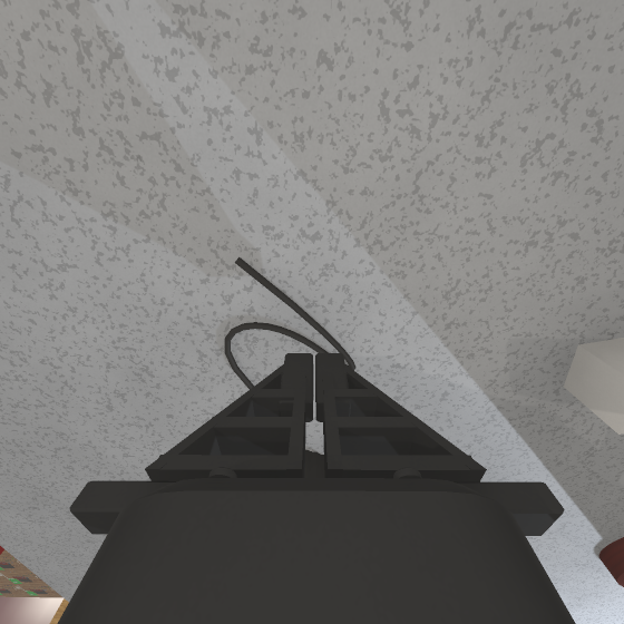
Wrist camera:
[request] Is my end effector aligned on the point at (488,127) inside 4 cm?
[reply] no
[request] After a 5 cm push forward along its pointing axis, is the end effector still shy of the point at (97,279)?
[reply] no
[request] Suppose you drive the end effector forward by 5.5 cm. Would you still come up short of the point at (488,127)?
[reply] no
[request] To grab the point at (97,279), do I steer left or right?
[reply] left
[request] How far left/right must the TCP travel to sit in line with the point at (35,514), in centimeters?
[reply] left: 21.9 cm
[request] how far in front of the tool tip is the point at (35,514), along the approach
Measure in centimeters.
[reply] 1.9 cm
